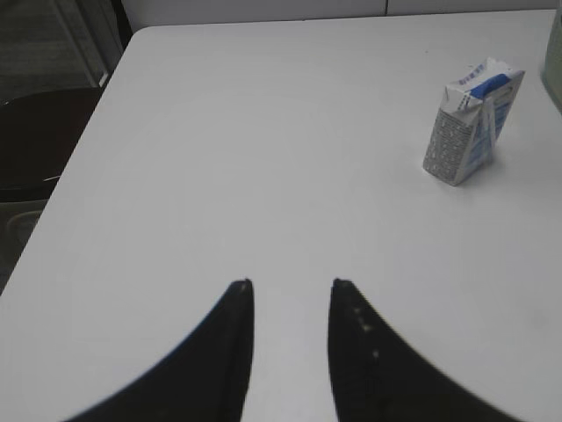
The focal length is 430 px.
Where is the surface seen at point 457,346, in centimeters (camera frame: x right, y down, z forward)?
(13.2, 11.3, 33.0)

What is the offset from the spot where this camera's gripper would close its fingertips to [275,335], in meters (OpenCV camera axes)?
(-0.009, 0.075, 0.219)

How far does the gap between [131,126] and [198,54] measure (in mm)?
165

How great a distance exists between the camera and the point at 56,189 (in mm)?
449

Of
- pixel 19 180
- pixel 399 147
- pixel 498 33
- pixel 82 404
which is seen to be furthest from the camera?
pixel 19 180

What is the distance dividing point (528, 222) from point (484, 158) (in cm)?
7.3

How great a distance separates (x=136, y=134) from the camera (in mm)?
502

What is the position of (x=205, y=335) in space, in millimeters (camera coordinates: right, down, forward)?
(-16, 28, 88)

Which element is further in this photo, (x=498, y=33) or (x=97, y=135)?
(x=498, y=33)

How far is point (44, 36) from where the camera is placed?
2143mm

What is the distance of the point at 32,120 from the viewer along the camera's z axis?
87.8 centimetres

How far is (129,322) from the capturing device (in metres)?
0.35

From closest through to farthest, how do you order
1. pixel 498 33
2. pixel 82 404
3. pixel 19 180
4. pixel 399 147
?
pixel 82 404 → pixel 399 147 → pixel 498 33 → pixel 19 180

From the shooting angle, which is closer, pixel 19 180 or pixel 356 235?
pixel 356 235

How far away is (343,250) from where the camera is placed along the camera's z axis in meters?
0.39

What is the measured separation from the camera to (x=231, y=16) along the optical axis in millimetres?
660

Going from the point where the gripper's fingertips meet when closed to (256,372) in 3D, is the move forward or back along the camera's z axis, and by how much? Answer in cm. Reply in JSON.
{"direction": "forward", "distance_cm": 20.2}

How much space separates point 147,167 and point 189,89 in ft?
0.47

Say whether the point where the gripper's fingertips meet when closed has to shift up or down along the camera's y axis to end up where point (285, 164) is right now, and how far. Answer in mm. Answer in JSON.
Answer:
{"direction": "up", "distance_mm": 69}

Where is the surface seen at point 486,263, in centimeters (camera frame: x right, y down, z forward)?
(17.7, 5.6, 38.0)

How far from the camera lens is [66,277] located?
38.0 cm

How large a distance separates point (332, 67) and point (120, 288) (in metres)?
0.39

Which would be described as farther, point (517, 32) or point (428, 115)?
point (517, 32)

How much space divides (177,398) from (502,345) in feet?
1.09

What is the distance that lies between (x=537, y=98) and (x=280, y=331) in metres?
0.42

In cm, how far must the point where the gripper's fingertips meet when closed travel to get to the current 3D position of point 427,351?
24.7

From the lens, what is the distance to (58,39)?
2.12 meters
